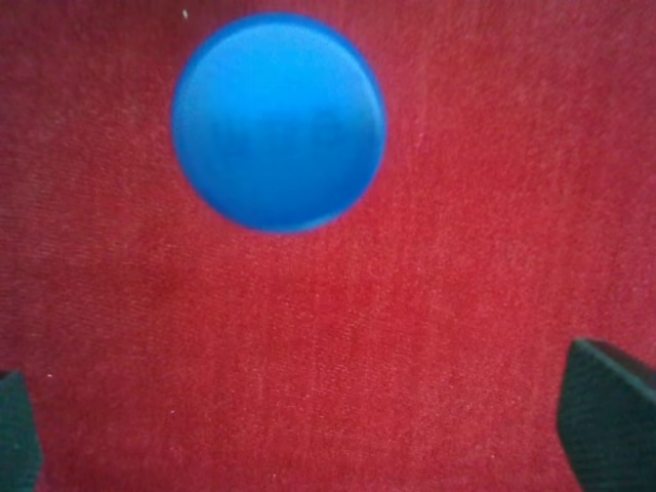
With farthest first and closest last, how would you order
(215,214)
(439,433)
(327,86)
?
(439,433) > (215,214) > (327,86)

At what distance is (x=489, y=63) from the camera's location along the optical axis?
1.032ft

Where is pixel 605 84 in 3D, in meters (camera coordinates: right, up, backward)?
(0.137, 0.088, -0.320)

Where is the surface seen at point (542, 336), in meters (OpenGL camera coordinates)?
(0.117, -0.044, -0.354)

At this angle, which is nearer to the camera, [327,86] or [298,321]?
[327,86]

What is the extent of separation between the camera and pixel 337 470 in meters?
0.37

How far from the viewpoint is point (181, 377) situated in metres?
0.35

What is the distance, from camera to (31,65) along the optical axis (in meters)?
0.30

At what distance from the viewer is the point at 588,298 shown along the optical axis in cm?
35.0

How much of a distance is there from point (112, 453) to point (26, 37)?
224mm

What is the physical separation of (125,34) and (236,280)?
0.433ft

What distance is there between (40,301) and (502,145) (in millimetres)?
255

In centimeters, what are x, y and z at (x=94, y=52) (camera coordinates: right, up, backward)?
(-11.5, 9.9, -30.5)

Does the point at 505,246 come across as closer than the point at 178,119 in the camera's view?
No

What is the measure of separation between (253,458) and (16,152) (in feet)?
0.68

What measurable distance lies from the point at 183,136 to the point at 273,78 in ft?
0.08

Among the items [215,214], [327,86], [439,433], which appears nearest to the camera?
[327,86]

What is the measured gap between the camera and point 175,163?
1.048 ft

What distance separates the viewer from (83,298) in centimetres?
33.5

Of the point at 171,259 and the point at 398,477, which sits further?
the point at 398,477

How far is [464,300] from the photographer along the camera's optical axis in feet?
1.14

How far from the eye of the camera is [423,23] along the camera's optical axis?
309 mm

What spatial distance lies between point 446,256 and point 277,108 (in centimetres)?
21.5
